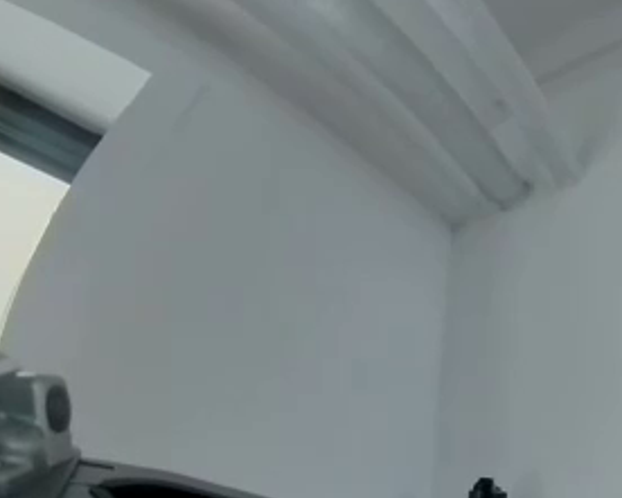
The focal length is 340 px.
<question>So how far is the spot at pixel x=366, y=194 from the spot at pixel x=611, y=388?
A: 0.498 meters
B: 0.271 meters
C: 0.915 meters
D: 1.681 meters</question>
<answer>C: 0.915 meters</answer>
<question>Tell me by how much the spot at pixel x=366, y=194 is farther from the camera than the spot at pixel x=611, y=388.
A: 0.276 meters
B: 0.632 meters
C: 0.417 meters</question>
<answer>B: 0.632 meters</answer>
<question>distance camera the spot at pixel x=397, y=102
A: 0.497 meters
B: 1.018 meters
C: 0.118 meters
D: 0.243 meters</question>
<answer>B: 1.018 meters</answer>
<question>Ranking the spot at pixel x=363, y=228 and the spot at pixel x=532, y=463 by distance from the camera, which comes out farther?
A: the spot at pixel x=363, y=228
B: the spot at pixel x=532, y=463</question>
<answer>A: the spot at pixel x=363, y=228</answer>
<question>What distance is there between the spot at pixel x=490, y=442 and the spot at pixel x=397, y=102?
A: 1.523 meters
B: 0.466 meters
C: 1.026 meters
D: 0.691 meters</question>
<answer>C: 1.026 meters</answer>
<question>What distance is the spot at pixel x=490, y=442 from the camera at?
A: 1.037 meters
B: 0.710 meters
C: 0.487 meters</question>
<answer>B: 0.710 meters</answer>
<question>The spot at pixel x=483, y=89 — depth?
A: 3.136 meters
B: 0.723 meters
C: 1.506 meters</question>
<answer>C: 1.506 meters</answer>
